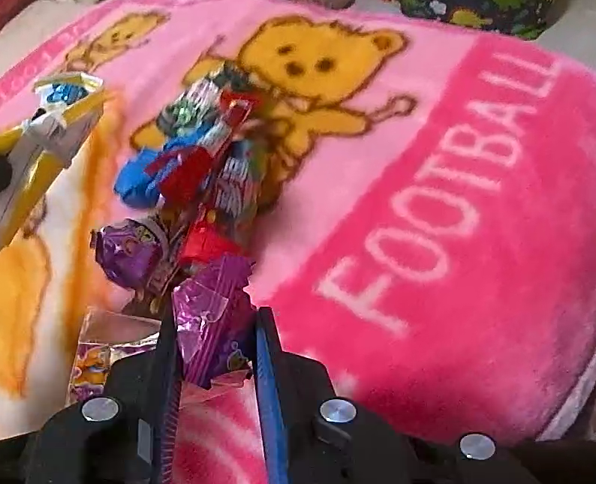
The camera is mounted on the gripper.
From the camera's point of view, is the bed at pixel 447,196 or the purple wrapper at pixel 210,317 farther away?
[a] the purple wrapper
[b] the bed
[b] the bed
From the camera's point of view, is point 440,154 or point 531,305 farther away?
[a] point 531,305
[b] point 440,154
[b] point 440,154
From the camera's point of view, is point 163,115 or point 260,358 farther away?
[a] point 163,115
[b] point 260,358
[a] point 163,115
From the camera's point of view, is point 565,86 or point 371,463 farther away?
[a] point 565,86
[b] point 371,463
[a] point 565,86
